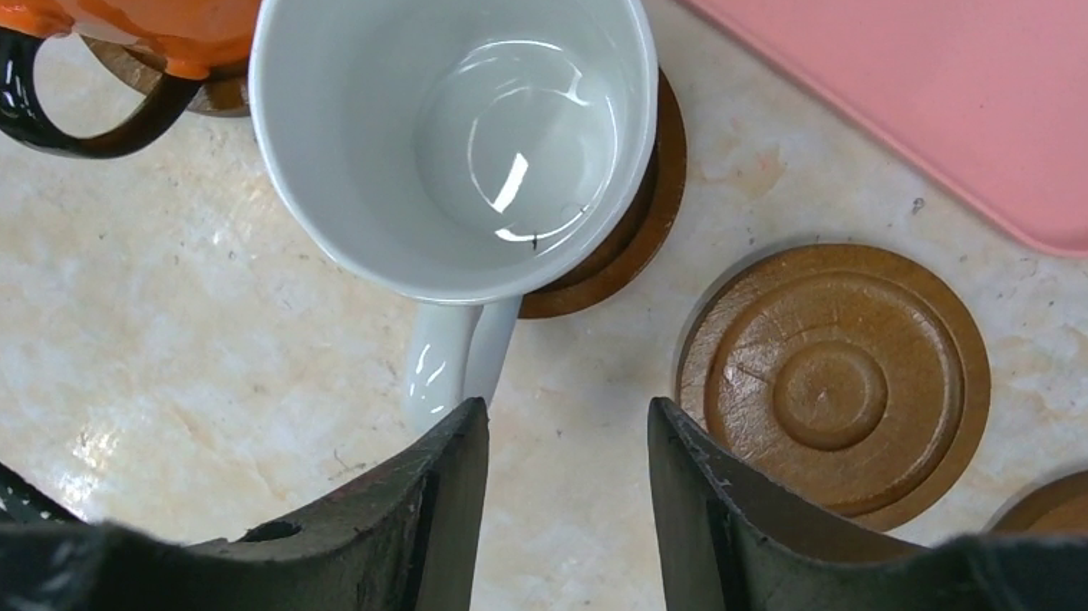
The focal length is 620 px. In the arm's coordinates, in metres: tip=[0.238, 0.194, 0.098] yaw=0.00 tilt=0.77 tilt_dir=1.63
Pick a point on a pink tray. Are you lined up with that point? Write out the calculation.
Pink tray: pixel (1012, 75)
Going straight down, the gripper lands at: (584, 356)
Offset right in the image ≈ 0.146 m
Offset up in the image ≈ 0.099 m
Image right, in the arm's axes = (cos(yaw), sin(yaw)) = (cos(0.00), sin(0.00)) = (1.000, 0.000)
Image up, in the arm's axes = (-sin(yaw), cos(yaw)) = (0.000, 1.000)
Move = offset right × image right + offset up × image up = 0.146 × (1.000, 0.000) + 0.099 × (0.000, 1.000) = (0.146, 0.099) m
New position = tip + move = (0.238, 0.194) + (0.146, 0.099) = (0.384, 0.293) m
Length of the move = √(0.146² + 0.099²) = 0.176 m
Lined up (within 0.02 m)? 0.176 ≥ 0.02, so no
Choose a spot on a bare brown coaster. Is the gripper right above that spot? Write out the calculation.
Bare brown coaster: pixel (836, 366)
Going straight down, the gripper lands at: (584, 356)
Offset right in the image ≈ 0.091 m
Offset up in the image ≈ -0.002 m
Image right, in the arm's axes = (cos(yaw), sin(yaw)) = (cos(0.00), sin(0.00)) = (1.000, 0.000)
Image up, in the arm's axes = (-sin(yaw), cos(yaw)) = (0.000, 1.000)
Move = offset right × image right + offset up × image up = 0.091 × (1.000, 0.000) + (-0.002) × (0.000, 1.000) = (0.091, -0.002) m
New position = tip + move = (0.238, 0.194) + (0.091, -0.002) = (0.329, 0.192) m
Length of the move = √(0.091² + (-0.002)²) = 0.091 m
Lined up (within 0.02 m)? 0.091 ≥ 0.02, so no
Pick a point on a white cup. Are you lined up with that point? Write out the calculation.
White cup: pixel (455, 89)
Going straight down, the gripper lands at: (584, 356)
Offset right in the image ≈ -0.041 m
Offset up in the image ≈ 0.090 m
Image right, in the arm's axes = (cos(yaw), sin(yaw)) = (cos(0.00), sin(0.00)) = (1.000, 0.000)
Image up, in the arm's axes = (-sin(yaw), cos(yaw)) = (0.000, 1.000)
Move = offset right × image right + offset up × image up = -0.041 × (1.000, 0.000) + 0.090 × (0.000, 1.000) = (-0.041, 0.090) m
New position = tip + move = (0.238, 0.194) + (-0.041, 0.090) = (0.197, 0.284) m
Length of the move = √((-0.041)² + 0.090²) = 0.099 m
Lined up (within 0.02 m)? 0.099 ≥ 0.02, so no
